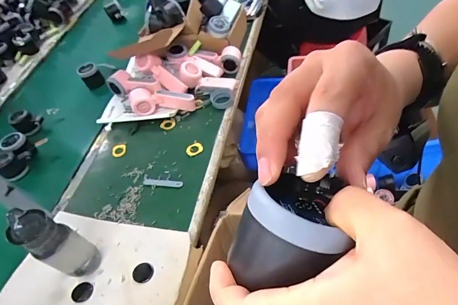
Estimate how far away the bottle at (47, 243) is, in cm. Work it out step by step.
Edge pixels: (7, 214), (95, 270)
Physical span: about 17.8 cm
Span in the image = sqrt((95 - 7)^2 + (270 - 214)^2) = 104 px
Focal length: about 310 px
Distance = focal length * physical span / span in the image = 310 * 17.8 / 104 = 53.1 cm
